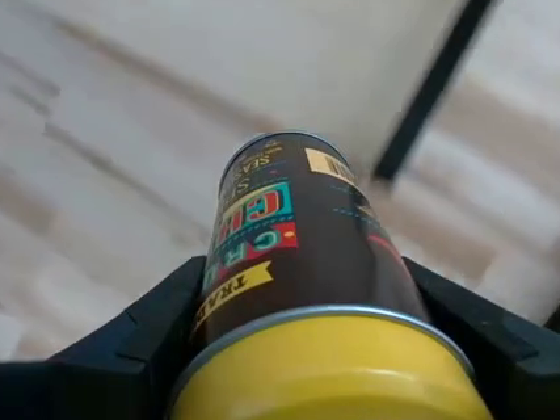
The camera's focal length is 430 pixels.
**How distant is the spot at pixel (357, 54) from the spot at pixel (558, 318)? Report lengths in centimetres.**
I get 26.3 centimeters.

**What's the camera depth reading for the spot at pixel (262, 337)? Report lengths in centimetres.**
Maybe 6.3 centimeters.

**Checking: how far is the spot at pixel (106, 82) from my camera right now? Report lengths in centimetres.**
36.1 centimeters, roughly.

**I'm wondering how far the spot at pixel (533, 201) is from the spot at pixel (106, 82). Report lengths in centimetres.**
It's about 36.6 centimeters.

